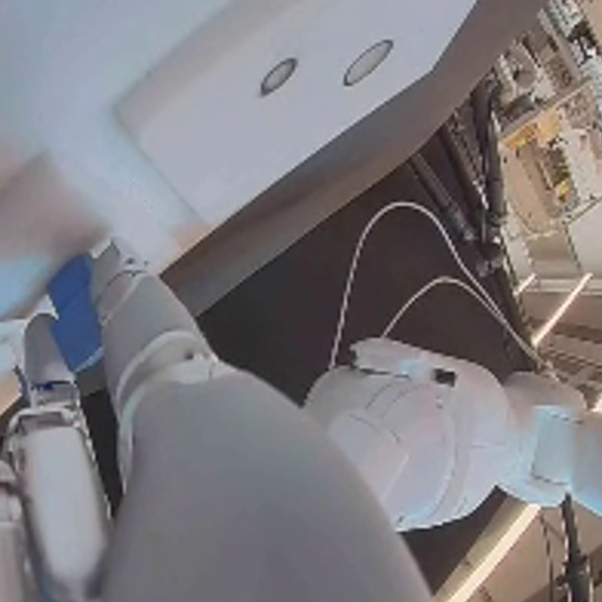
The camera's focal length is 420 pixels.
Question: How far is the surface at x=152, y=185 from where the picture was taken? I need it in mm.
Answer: About 137mm.

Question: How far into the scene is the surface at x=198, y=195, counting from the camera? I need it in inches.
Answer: It's 6.2in away.

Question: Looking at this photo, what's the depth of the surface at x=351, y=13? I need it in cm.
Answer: The camera is 11.4cm from the surface at x=351, y=13.

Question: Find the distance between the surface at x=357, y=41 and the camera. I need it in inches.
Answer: Estimated at 5.2in.

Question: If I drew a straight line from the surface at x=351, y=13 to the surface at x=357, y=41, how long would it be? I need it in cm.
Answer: 2.0cm

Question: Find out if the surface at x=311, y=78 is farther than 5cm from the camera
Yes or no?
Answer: Yes

